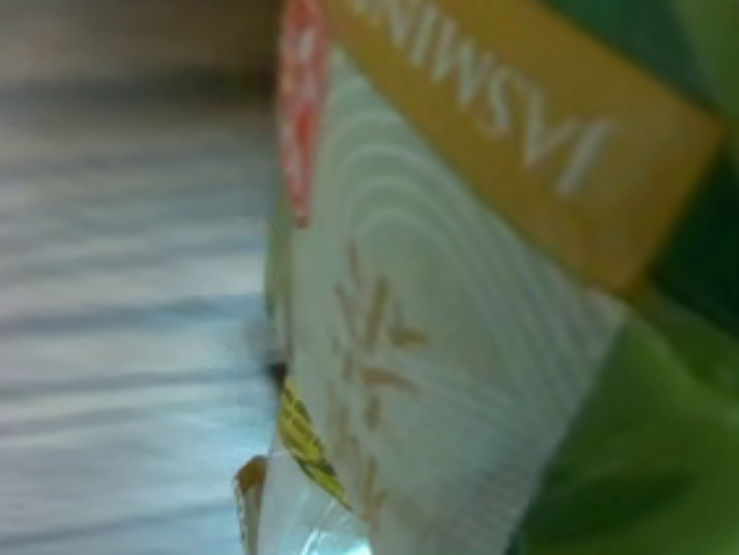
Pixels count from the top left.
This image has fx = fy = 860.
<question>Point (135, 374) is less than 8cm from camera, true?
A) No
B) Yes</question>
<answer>A</answer>
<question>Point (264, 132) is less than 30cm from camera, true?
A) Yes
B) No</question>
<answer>A</answer>
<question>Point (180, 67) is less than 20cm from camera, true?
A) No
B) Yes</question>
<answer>B</answer>
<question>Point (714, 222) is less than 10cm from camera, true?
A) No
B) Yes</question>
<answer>B</answer>
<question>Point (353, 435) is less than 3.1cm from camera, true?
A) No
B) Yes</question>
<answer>A</answer>
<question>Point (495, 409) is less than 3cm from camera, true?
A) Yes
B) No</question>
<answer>B</answer>
